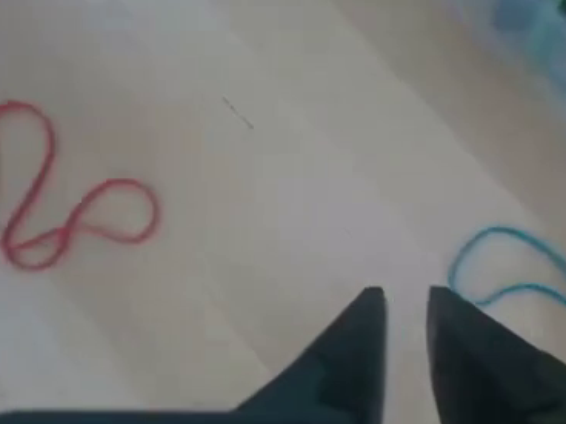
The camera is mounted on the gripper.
In camera coordinates, the point at (163, 105) has a depth of 10.0 inches.
The distance from the camera to the point at (511, 403) comes out to 2.3 inches.
As for the point at (557, 3) and the point at (40, 56), the farther away is the point at (40, 56).
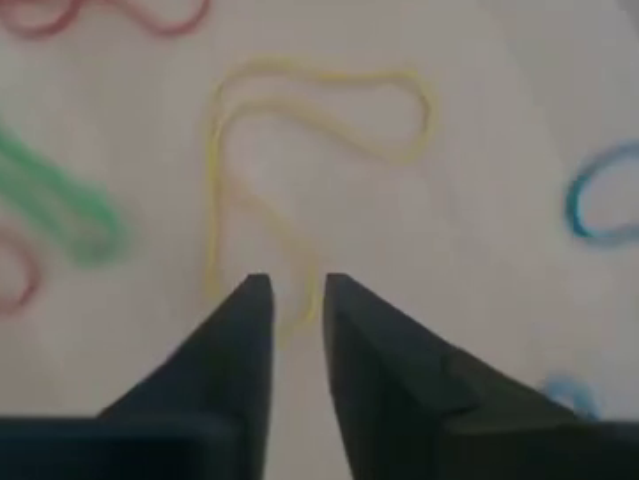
In camera coordinates, the point at (216, 232) has a depth of 7.4 inches.
The distance from the camera to the point at (588, 255) comes out to 8.5 inches.
As for the point at (429, 78) and the point at (416, 367), the farther away is the point at (429, 78).
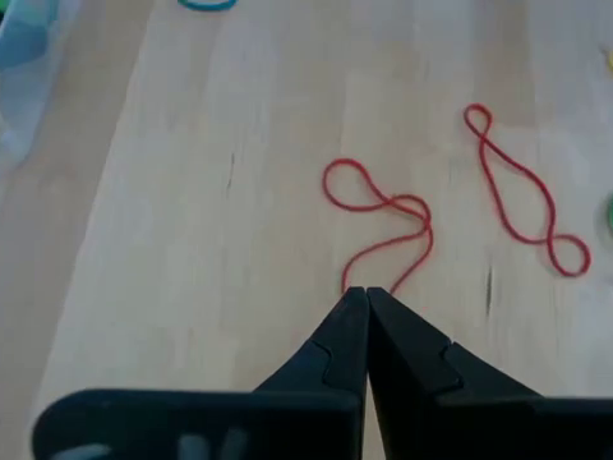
In camera coordinates, the point at (286, 245) has a depth of 9.5 inches.
The distance from the camera to the point at (565, 159) comes out to 11.3 inches.
As for the point at (213, 30) and the point at (208, 294), the farther away is the point at (213, 30).
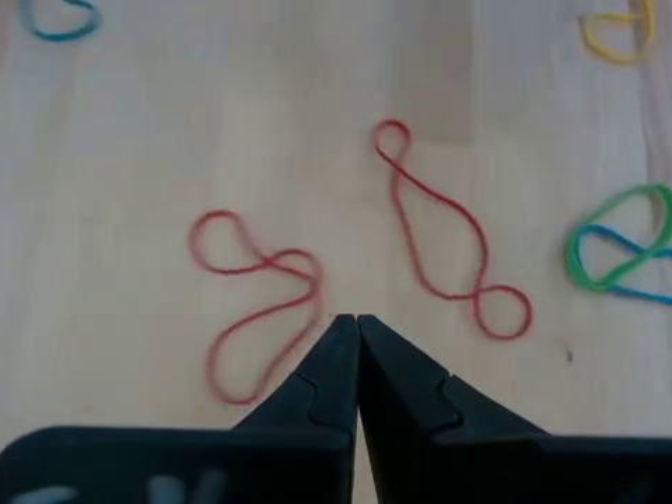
In camera coordinates, the point at (373, 195) has a depth of 9.8 inches.
The distance from the camera to the point at (10, 293) comes out to 8.8 inches.
As for the point at (42, 149) and the point at (405, 357), the farther away is the point at (42, 149).
